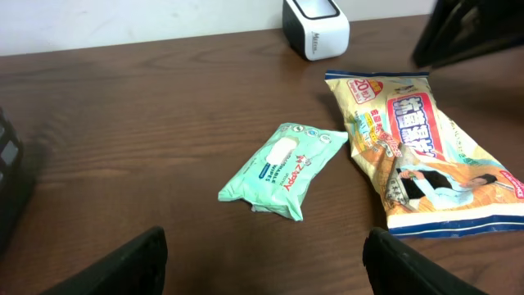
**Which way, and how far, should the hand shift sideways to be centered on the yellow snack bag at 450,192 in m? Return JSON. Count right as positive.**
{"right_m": 0.152}

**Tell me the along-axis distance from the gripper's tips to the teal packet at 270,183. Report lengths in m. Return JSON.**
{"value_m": 0.135}

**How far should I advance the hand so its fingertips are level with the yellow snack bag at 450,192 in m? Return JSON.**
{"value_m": 0.105}

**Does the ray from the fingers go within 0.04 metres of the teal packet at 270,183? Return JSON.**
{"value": false}

